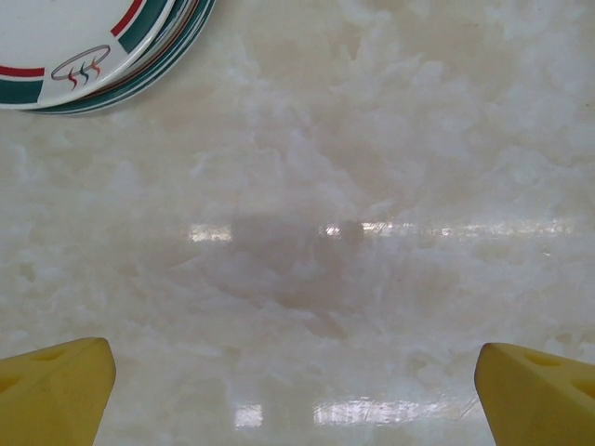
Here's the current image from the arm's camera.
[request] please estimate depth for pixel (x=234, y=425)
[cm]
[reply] 24.6 centimeters.
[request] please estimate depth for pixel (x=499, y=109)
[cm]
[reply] 22.5 centimeters.
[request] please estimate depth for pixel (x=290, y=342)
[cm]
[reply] 24.0 centimeters.
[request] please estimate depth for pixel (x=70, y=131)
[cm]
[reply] 23.2 centimeters.
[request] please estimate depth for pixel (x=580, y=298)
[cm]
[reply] 23.3 centimeters.
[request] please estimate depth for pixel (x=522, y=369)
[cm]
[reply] 7.7 centimeters.
